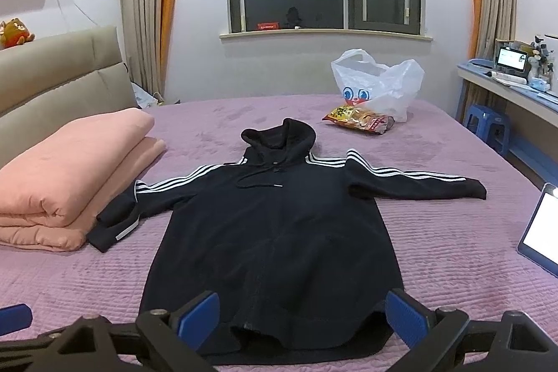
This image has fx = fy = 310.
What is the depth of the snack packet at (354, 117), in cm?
127.0
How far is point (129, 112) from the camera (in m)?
0.958
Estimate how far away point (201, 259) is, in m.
0.583
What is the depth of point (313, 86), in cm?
227.9
